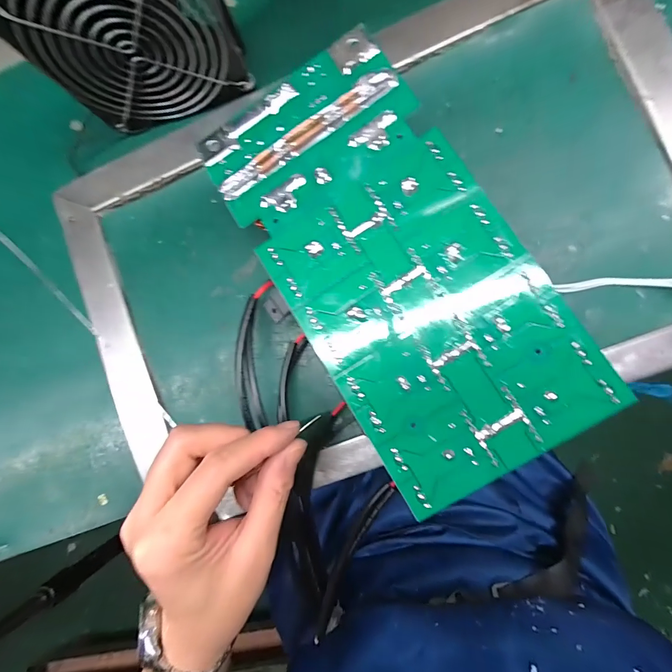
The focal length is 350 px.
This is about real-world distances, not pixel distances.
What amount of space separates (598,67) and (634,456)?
41.19 inches

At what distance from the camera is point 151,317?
0.28 m

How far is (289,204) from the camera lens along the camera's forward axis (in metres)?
0.21

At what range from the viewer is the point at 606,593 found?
293 mm

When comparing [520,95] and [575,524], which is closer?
[520,95]

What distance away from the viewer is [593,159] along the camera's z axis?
0.787ft

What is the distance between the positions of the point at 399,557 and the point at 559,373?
208 mm

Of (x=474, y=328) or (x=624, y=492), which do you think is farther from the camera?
(x=624, y=492)

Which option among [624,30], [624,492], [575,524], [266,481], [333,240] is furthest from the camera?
[624,492]

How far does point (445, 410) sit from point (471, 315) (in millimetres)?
54

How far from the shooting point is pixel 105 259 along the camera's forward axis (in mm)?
281

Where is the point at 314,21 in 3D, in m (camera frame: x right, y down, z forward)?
(-0.016, -0.239, 0.263)

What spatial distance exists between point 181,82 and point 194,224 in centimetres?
9.6

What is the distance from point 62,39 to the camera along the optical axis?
203 millimetres

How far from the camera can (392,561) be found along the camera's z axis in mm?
288

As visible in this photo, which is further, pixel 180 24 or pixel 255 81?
pixel 255 81

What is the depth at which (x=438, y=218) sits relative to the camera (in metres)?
0.20

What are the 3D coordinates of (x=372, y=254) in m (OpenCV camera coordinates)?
(0.021, -0.047, 0.202)

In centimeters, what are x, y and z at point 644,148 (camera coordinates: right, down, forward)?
(20.8, -12.6, 23.3)

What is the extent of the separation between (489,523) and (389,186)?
0.920ft

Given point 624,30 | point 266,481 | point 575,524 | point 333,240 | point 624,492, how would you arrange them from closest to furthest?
point 266,481, point 333,240, point 624,30, point 575,524, point 624,492

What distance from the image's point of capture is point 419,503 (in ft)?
0.61

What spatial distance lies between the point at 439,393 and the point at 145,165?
282mm
